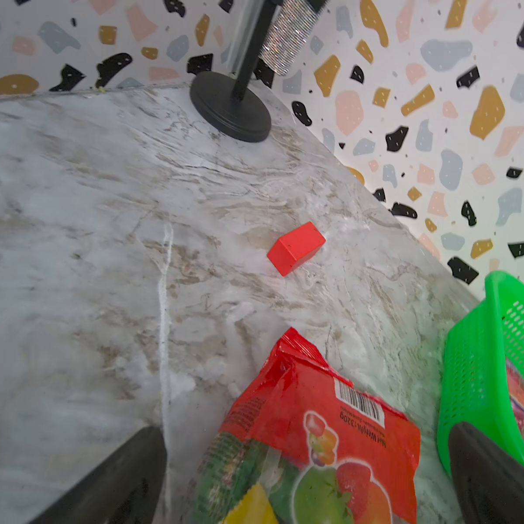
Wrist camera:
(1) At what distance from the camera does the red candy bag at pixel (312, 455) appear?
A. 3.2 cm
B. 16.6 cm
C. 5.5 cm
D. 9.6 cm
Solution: B
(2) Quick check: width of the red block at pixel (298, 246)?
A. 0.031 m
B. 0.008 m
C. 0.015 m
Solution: A
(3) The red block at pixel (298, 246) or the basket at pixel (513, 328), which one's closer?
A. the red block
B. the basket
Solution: A
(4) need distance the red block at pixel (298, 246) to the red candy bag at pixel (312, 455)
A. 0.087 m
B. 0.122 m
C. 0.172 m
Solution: C
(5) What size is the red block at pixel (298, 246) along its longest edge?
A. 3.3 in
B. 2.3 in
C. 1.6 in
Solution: B
